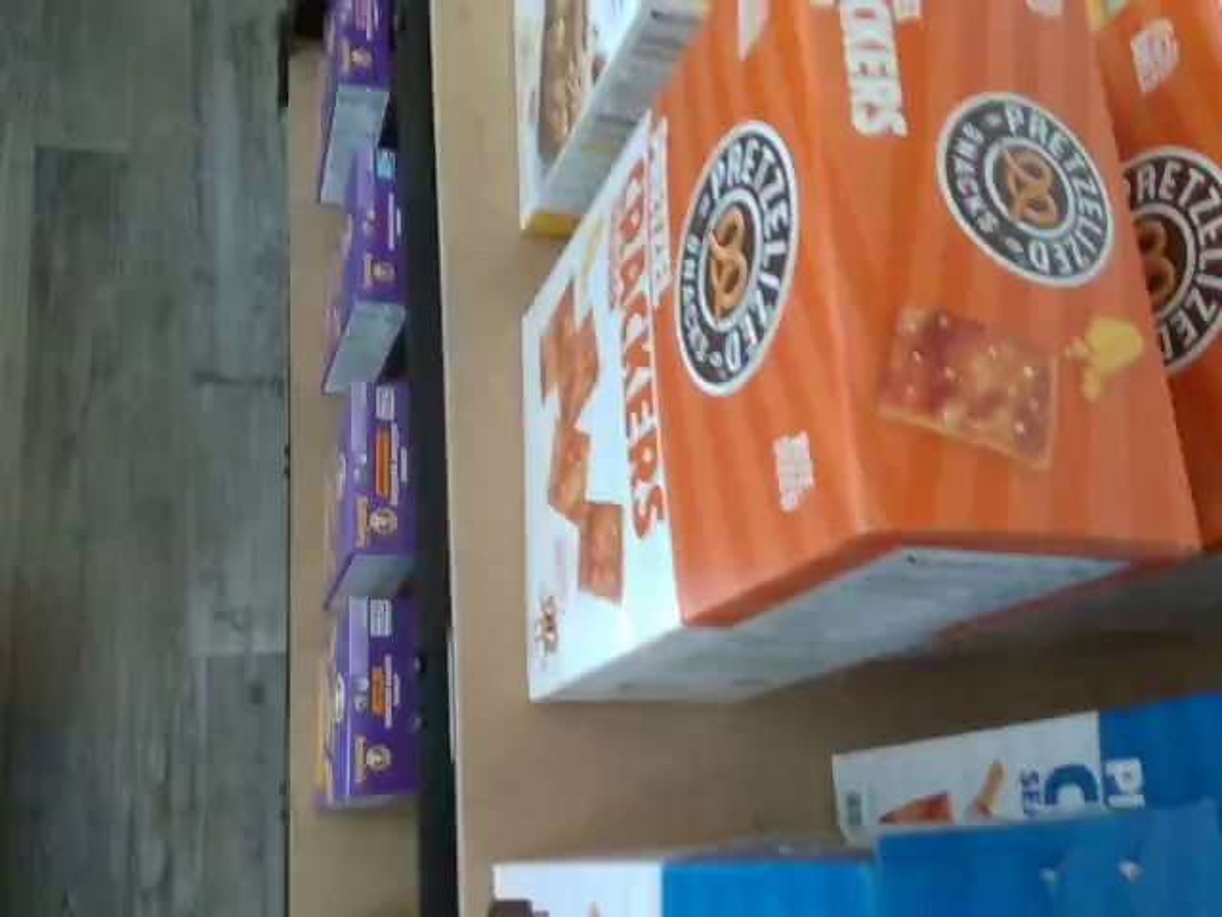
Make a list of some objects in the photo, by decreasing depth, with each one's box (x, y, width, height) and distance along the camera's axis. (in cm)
- purple box: [319, 0, 74, 204], 94.0 cm
- purple box: [323, 147, 84, 247], 91.0 cm
- purple box: [325, 382, 89, 229], 83.0 cm
- purple box: [315, 598, 103, 212], 79.5 cm
- white snack box: [516, 0, 194, 235], 35.7 cm
- blue and white box: [832, 693, 390, 153], 26.6 cm
- orange cracker box: [523, 0, 674, 701], 20.1 cm

